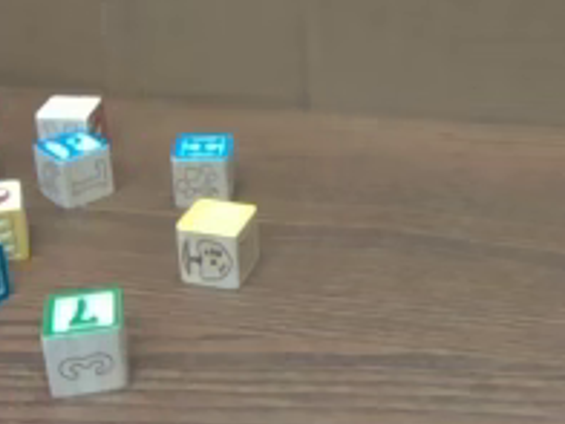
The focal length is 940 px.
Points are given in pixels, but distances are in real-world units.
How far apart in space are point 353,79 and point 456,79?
7.1cm

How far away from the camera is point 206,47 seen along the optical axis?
2.160 ft

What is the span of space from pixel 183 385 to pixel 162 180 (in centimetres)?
19.0

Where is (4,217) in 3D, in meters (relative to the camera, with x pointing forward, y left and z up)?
(0.484, 0.130, -0.002)

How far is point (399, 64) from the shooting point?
623 millimetres

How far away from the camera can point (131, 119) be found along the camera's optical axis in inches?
25.69

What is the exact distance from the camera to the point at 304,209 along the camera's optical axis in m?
0.531

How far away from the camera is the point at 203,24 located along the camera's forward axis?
0.650 metres

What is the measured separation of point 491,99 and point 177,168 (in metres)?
0.221

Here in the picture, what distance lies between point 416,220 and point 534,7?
0.173m

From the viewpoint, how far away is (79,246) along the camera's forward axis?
0.510 meters

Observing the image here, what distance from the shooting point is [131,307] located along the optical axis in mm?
460

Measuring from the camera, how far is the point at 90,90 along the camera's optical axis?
70.3 centimetres

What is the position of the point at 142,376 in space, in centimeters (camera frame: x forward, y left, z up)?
(41.4, 5.5, -6.8)

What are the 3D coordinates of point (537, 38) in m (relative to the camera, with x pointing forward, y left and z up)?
(0.586, -0.166, 0.112)

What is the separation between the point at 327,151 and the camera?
59.3cm

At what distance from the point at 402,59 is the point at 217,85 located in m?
0.134

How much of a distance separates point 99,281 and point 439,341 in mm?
169
